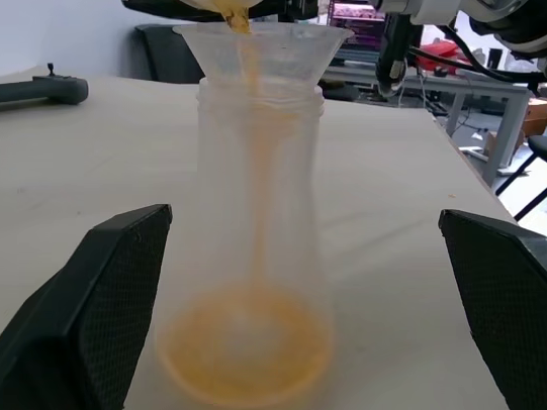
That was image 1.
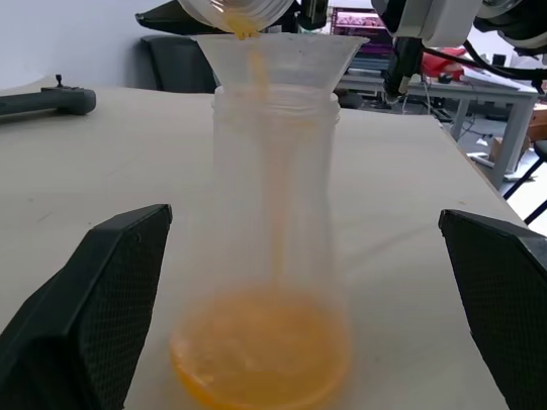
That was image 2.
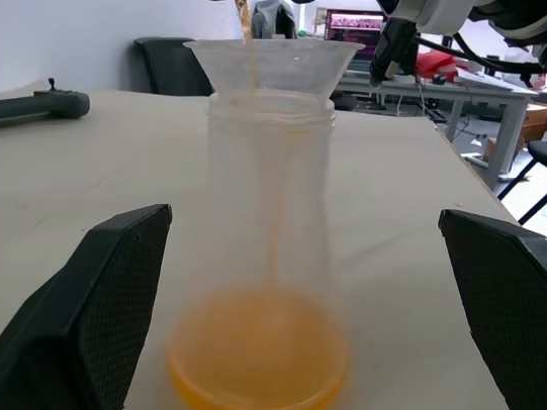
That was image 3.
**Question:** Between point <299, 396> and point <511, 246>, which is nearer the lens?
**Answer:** point <511, 246>

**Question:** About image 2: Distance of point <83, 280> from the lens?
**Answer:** 6.3 cm

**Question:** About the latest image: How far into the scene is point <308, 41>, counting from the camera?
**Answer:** 11.8 cm

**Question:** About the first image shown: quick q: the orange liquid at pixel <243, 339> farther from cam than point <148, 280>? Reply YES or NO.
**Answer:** YES

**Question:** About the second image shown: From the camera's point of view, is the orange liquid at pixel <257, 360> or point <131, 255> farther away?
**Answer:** the orange liquid at pixel <257, 360>

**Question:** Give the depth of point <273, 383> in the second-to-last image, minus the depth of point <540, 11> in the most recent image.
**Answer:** -7.1 cm

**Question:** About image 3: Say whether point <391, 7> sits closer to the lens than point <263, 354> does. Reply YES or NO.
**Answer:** YES

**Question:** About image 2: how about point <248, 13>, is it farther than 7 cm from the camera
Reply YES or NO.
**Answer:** YES

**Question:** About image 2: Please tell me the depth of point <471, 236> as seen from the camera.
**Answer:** 8.8 cm

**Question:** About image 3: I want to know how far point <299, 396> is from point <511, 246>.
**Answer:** 13.7 cm

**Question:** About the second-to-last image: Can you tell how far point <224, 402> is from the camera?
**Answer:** 17.5 cm

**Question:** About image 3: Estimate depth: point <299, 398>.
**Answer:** 17.9 cm

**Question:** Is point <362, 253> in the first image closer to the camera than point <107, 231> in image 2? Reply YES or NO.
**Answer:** NO

